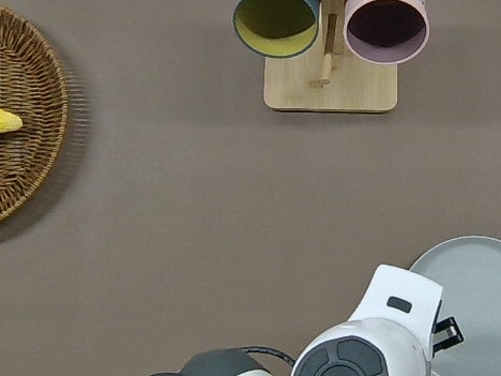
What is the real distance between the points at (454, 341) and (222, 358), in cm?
25.9
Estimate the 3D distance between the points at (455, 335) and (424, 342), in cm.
11.4
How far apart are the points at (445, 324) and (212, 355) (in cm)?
25.8
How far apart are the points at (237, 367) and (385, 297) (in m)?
0.15
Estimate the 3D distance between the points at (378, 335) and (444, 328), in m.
0.23
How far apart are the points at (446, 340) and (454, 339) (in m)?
0.01
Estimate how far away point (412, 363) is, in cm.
56.1
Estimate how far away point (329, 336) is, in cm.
52.5
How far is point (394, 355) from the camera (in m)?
0.53
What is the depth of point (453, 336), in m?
0.74
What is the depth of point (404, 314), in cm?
64.5
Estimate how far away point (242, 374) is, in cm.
57.7
